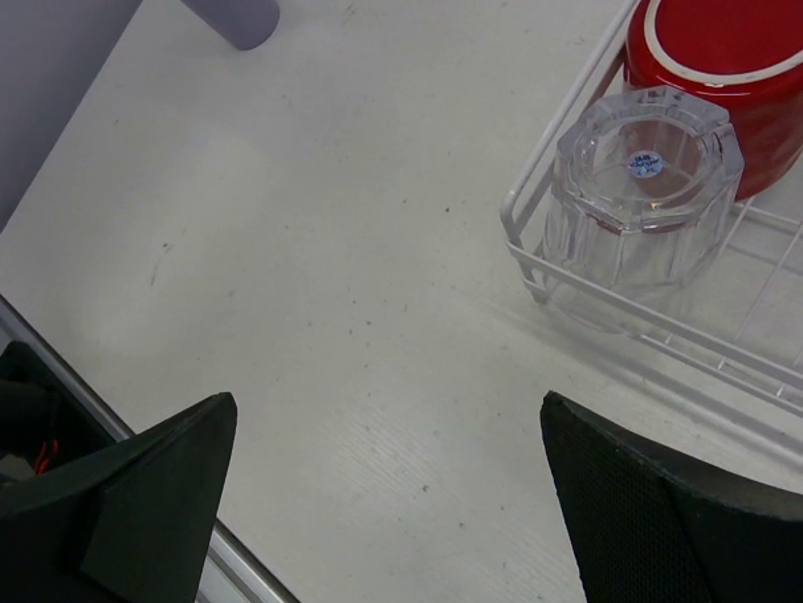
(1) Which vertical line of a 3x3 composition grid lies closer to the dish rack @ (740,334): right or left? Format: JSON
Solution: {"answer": "right"}
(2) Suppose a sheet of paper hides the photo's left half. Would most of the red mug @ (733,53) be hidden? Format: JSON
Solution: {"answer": "no"}
